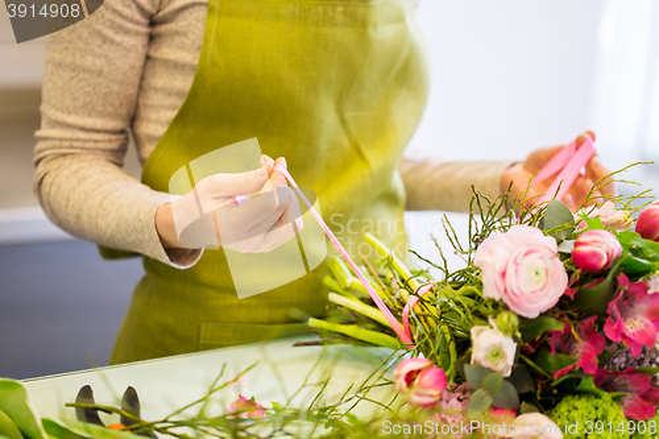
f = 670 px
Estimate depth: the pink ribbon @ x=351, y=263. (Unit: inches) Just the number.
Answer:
22.5
